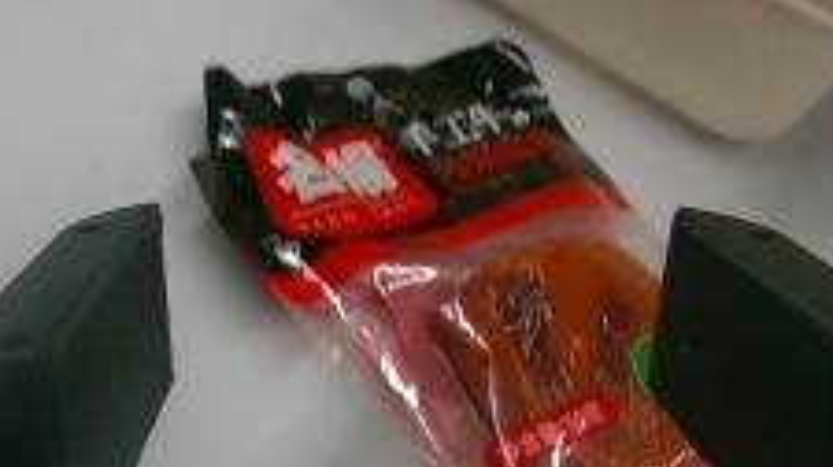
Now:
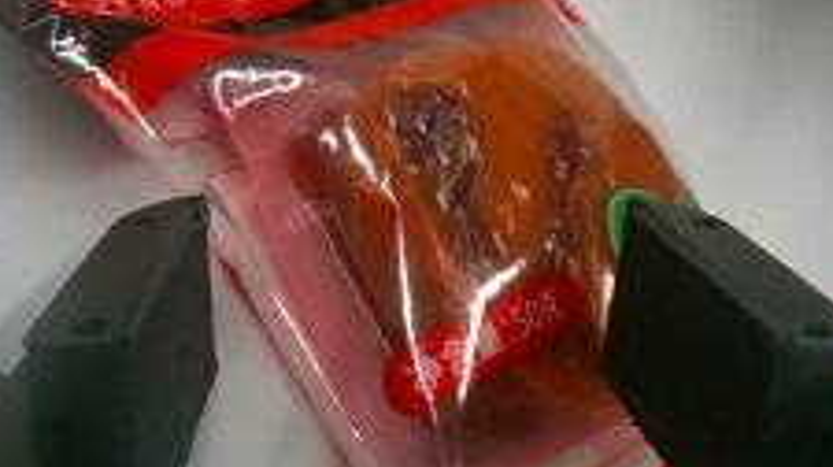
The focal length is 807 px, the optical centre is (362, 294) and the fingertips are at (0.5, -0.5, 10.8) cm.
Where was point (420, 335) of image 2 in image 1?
[505, 430]
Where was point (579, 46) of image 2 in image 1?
[626, 231]
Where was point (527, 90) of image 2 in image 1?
[585, 271]
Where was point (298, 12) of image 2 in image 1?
[425, 222]
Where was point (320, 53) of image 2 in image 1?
[441, 250]
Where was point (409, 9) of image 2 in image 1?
[501, 214]
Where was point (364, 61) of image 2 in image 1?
[471, 254]
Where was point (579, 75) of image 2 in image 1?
[623, 258]
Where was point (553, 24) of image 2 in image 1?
[607, 217]
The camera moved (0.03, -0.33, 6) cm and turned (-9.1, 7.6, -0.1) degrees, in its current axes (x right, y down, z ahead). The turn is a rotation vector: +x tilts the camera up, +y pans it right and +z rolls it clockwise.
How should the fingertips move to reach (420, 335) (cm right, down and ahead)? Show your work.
Same point in image 1: (505, 430)
Lens distortion: small
With the camera's turn undone = (505, 430) rotated by (9.1, -7.6, 0.1) degrees = (395, 300)
Parallax in y = 300 − 335 = -35 px
Pixels from centre = 300 − 294 = 6 px
Depth = (focal length × move down − pixels from centre × move ahead) ÷ parallax = (807 × (-0.33) − 6 × 6) ÷ (-35) = (-266.31 − 36) ÷ (-35) = -302.31 ÷ (-35) = 8.6 cm
Right of the camera = (x − centre x) × depth ÷ focal length = (420 − 362) × 8.6 ÷ 807 = 0.6 cm
Down from the camera = (y − centre y) × depth ÷ focal length = (335 − 294) × 8.6 ÷ 807 = 0.4 cm
From the fingertips = (right, down, depth) − fingertips = (0.6, 0.4, 8.6) − (0.5, -0.5, 10.8) = (0.1, 0.9, -2.2) cm
Is that point where the fingertips would close? yes
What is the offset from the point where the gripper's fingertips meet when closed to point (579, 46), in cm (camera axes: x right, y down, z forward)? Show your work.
Same point in image 1: (626, 231)
Lens distortion: small
With the camera's turn undone = (626, 231) rotated by (9.1, -7.6, 0.1) degrees = (517, 104)
Parallax in x = 517 − 579 = -62 px
Pixels from centre = 517 − 362 = 155 px
Depth = (focal length × move right − pixels from centre × move ahead) ÷ parallax = (807 × 0.03 − 155 × 6) ÷ (-62) = (24.21 − 930) ÷ (-62) = -905.79 ÷ (-62) = 14.6 cm
Right of the camera = (x − centre x) × depth ÷ focal length = (579 − 362) × 14.6 ÷ 807 = 3.9 cm
Down from the camera = (y − centre y) × depth ÷ focal length = (46 − 294) × 14.6 ÷ 807 = -4.5 cm
From the fingertips = (right, down, depth) − fingertips = (3.9, -4.5, 14.6) − (0.5, -0.5, 10.8) = (3.4, -4.0, 3.8) cm
Is that point where the fingertips would close? no
